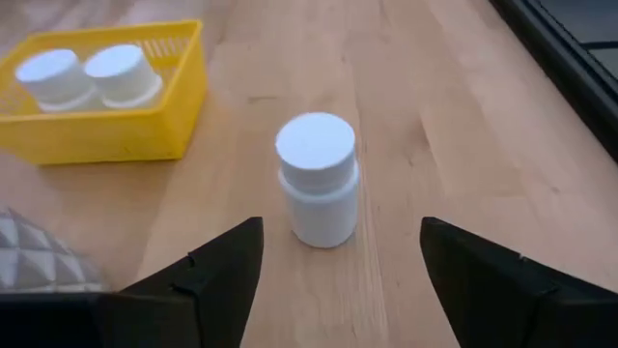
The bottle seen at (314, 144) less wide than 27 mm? no
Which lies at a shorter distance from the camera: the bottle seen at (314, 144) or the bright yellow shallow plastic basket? the bottle
